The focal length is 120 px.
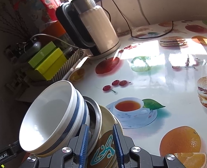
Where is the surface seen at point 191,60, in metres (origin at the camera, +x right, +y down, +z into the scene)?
(0.206, -0.063, 0.212)

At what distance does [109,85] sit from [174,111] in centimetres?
16.5

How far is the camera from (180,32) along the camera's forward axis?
1.034 ft

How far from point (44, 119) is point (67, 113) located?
78 millimetres

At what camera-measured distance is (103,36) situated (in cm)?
37.2

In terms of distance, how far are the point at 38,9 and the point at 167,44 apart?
24.62 inches

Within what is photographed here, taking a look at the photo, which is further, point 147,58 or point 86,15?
point 86,15

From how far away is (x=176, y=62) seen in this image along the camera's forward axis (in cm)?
23.0

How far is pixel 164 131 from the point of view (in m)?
0.146

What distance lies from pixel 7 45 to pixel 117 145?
3.705 feet

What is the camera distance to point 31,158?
2.25 inches

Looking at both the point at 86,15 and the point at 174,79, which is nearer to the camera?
the point at 174,79

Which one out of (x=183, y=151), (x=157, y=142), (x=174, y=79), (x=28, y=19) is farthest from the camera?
(x=28, y=19)

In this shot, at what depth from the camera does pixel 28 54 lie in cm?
44.2

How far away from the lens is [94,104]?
6.47 inches

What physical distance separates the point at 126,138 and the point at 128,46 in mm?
353

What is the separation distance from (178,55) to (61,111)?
28.7 centimetres

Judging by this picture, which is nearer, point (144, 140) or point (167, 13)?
point (144, 140)

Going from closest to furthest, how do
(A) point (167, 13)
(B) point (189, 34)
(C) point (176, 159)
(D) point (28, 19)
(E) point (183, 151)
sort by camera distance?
(C) point (176, 159)
(E) point (183, 151)
(B) point (189, 34)
(A) point (167, 13)
(D) point (28, 19)

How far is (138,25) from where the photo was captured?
1.749 feet

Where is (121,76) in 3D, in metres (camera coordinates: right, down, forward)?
(0.046, -0.019, 0.285)

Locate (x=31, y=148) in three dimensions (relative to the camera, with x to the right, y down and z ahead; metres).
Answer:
(-0.085, 0.074, 0.100)

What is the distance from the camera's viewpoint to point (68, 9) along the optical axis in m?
0.281
